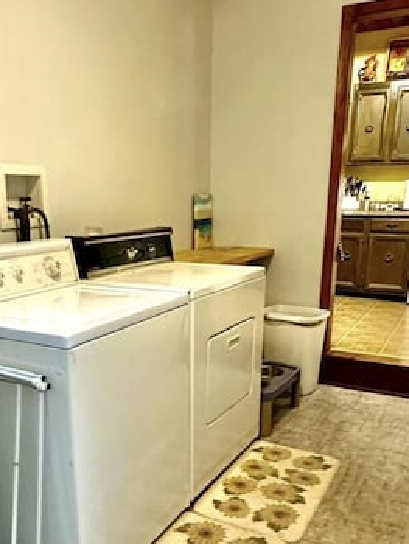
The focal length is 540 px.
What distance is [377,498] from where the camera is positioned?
2.20 m

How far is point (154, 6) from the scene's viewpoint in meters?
3.04

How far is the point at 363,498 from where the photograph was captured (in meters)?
2.20

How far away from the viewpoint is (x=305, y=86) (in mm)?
3481

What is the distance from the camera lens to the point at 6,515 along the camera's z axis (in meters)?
1.58

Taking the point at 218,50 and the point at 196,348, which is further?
the point at 218,50

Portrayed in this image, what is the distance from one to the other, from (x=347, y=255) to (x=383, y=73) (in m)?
1.85

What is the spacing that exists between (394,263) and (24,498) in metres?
4.93

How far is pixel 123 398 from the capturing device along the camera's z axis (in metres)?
1.57

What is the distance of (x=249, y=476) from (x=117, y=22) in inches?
87.2

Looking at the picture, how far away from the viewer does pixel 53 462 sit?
143 centimetres

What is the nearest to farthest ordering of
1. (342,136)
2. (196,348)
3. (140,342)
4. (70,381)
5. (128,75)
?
(70,381)
(140,342)
(196,348)
(128,75)
(342,136)

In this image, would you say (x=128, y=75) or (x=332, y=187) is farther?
(x=332, y=187)

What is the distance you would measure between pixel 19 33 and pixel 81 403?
59.4 inches

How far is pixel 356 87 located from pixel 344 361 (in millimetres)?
3467

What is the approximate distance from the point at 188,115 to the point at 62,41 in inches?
46.5

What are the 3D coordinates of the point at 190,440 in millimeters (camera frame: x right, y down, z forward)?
(-59, 659, 1995)

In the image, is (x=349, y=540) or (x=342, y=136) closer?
(x=349, y=540)

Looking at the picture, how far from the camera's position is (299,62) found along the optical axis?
137 inches

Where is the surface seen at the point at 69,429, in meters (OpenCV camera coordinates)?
(-0.37, 0.44, 1.39)

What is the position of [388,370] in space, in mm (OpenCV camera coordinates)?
(1140, 654, 3436)

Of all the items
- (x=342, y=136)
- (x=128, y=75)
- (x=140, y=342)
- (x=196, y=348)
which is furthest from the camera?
(x=342, y=136)

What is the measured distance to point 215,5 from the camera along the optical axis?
143 inches
